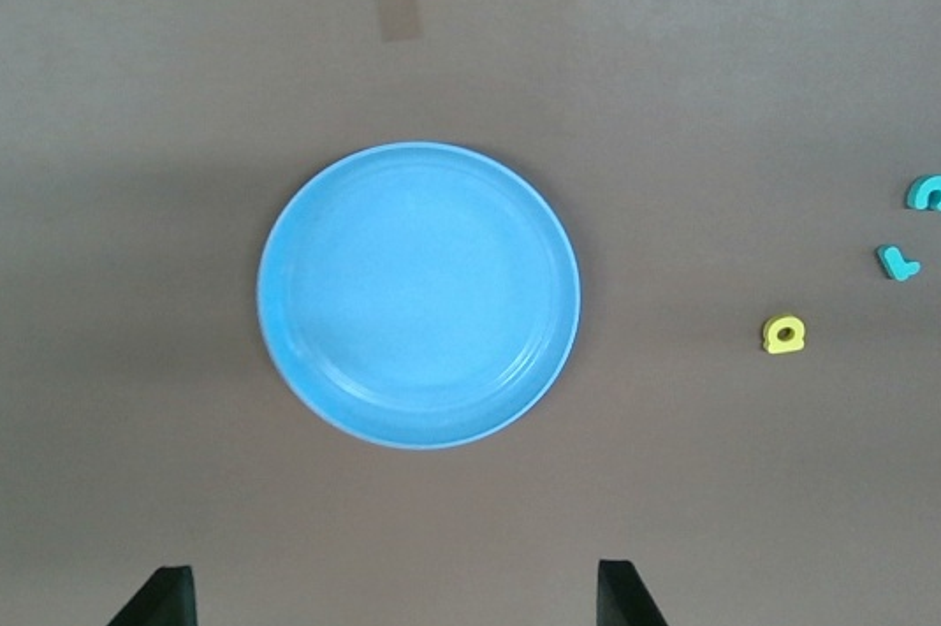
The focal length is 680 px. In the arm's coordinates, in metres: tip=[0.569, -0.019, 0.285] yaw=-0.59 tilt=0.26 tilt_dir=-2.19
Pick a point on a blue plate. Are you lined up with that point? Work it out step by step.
Blue plate: at (423, 294)
Going straight down, the gripper lands at: (429, 269)
Offset right in the image ≈ -0.005 m
Offset up in the image ≈ -0.016 m
Image right, in the arm's axes = (cos(yaw), sin(yaw)) = (cos(-0.59), sin(-0.59)) = (0.831, -0.556)
Image up, in the arm's axes = (-sin(yaw), cos(yaw)) = (0.556, 0.831)
Move = offset right × image right + offset up × image up = -0.005 × (0.831, -0.556) + (-0.016) × (0.556, 0.831) = (-0.013, -0.011) m
Target = tip + move = (0.569, -0.019) + (-0.013, -0.011) = (0.556, -0.030) m
Distance to move = √((-0.013)² + (-0.011)²) = 0.017 m
Lined up (within 0.02 m)? 0.017 < 0.02, so yes
